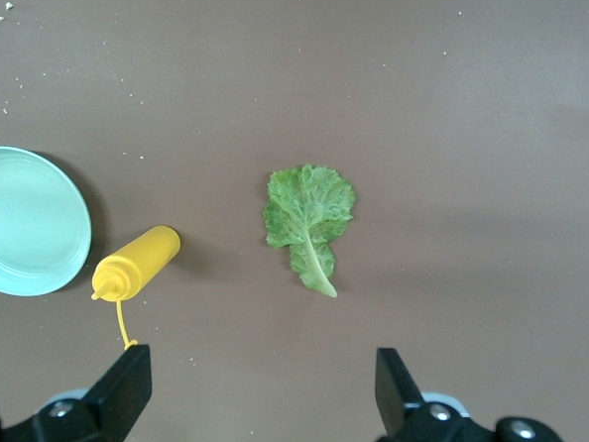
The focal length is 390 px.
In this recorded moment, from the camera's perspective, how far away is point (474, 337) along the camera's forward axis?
0.54m

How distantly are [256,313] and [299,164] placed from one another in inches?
8.57

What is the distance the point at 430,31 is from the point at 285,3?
0.17 meters

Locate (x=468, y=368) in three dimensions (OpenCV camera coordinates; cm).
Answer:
(25.2, 21.3, 55.6)

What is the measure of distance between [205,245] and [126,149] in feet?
0.53

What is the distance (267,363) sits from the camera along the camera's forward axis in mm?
559

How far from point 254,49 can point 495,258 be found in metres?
0.41

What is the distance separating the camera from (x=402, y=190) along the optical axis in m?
0.49

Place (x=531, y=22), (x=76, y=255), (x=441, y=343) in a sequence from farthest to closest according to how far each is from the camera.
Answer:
(x=441, y=343) > (x=76, y=255) > (x=531, y=22)

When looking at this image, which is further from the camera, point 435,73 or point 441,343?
point 441,343

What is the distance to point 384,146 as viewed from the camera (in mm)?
482

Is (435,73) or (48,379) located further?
(48,379)

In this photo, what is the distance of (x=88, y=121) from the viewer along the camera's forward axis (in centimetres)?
48.0

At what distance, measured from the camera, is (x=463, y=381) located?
56.1cm

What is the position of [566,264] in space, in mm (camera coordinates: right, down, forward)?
(367, 58, 515)

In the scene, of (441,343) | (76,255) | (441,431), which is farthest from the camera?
(441,343)

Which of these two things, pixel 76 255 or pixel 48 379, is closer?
pixel 76 255

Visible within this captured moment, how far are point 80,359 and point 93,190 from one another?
0.26 m

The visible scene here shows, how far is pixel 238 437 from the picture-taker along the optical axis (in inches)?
23.35

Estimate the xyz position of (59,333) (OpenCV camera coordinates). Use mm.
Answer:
(-342, 164, 554)

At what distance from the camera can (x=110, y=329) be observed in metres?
0.55

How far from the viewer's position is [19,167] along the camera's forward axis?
48.9 cm

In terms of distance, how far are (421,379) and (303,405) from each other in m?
0.18
